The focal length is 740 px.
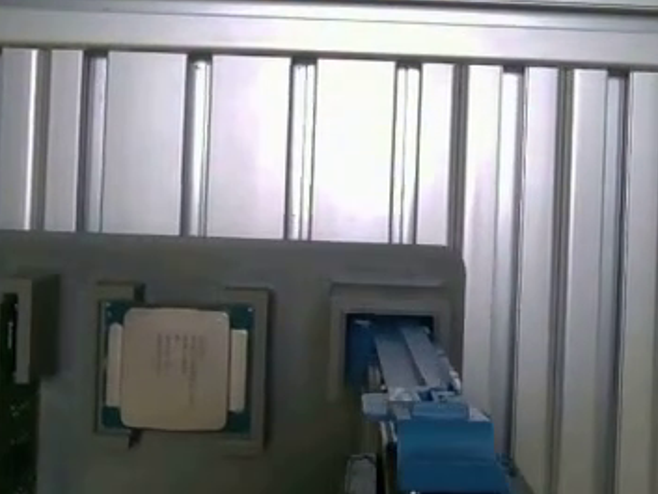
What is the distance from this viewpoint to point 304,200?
278 mm

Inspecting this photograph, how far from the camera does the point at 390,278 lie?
266 mm

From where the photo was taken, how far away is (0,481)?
0.260 m

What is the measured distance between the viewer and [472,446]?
4.49 inches

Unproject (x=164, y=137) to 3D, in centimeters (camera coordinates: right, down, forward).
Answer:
(-6.1, -4.2, 27.8)

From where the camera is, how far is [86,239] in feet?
0.900

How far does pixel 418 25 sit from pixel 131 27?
0.356ft

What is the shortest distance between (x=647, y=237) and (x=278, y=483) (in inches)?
6.50

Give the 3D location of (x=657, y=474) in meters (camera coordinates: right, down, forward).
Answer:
(0.124, 0.086, 0.276)

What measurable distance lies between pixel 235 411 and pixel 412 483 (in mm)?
162

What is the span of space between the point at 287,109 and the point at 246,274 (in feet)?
0.210

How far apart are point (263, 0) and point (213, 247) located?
95mm

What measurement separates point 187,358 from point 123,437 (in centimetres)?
3.8

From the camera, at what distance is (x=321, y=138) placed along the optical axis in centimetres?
27.6

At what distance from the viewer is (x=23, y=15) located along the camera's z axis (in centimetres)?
27.8

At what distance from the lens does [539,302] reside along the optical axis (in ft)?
0.902

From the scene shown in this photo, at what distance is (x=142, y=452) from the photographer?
27.6 centimetres

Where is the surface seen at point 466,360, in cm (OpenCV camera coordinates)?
(5.2, 4.2, 27.6)
